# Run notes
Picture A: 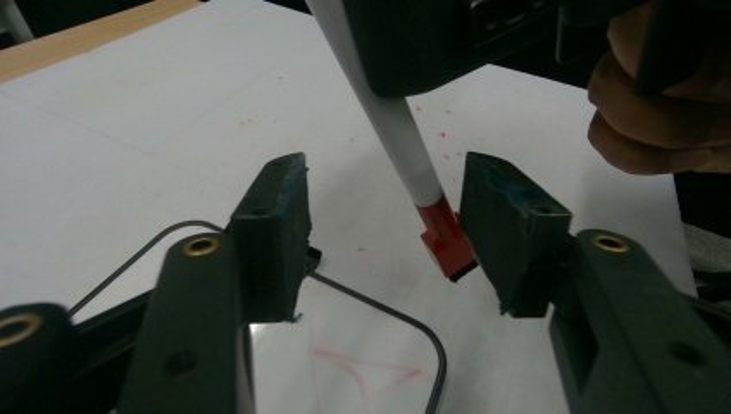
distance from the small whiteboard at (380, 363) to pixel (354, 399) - 0.019 m
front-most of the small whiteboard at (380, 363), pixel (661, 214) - the small whiteboard at (380, 363)
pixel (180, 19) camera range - 0.409 m
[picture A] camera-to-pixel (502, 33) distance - 0.072 m
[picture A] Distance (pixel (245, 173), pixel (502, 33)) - 0.204 m
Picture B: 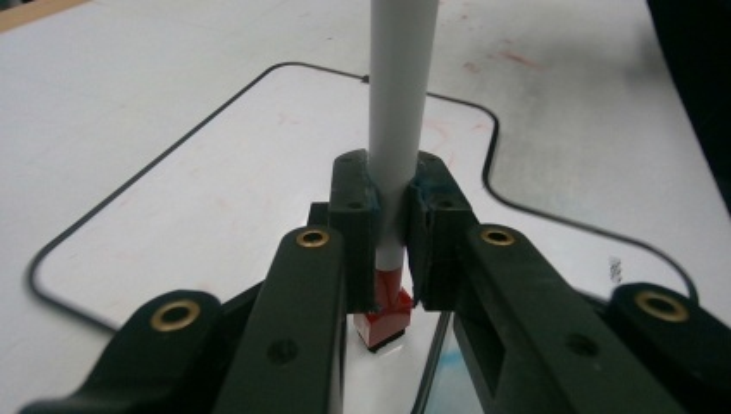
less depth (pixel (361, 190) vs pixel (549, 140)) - pixel (361, 190)
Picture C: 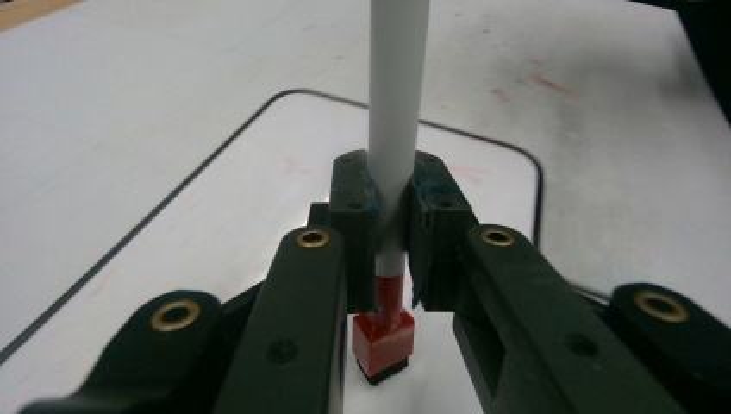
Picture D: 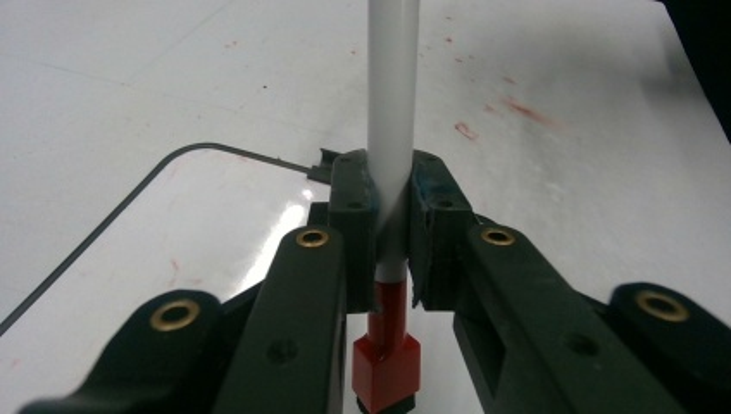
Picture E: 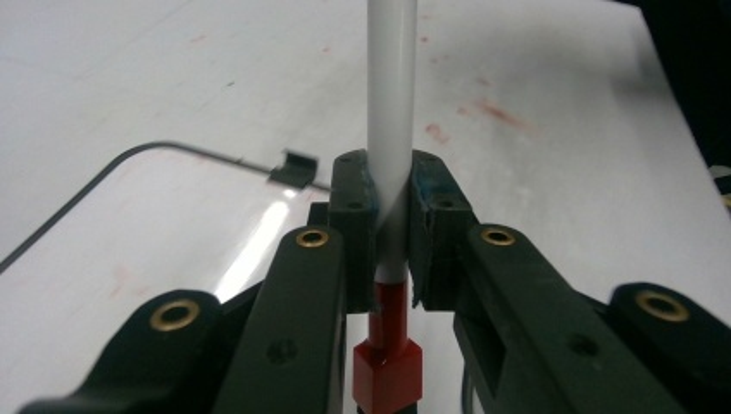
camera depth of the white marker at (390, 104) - 0.074 m
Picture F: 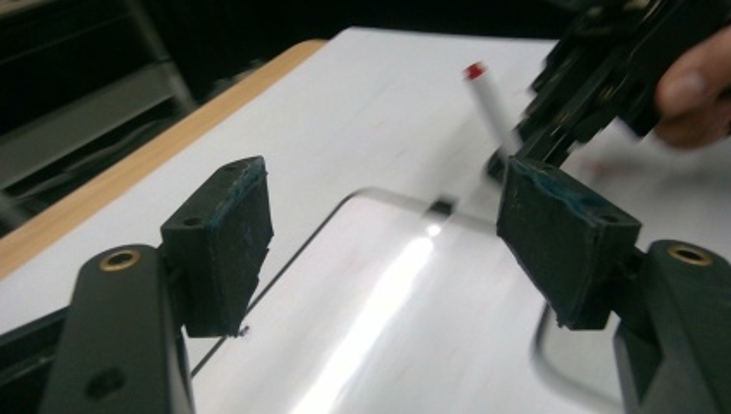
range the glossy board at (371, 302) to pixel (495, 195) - 0.123 m
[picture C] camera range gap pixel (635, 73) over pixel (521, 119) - 0.058 m
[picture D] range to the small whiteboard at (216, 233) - 0.150 m
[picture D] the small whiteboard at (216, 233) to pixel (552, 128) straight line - 0.187 m
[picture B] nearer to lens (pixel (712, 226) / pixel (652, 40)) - pixel (712, 226)
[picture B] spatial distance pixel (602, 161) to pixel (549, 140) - 0.031 m
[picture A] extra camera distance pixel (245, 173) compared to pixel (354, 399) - 0.092 m
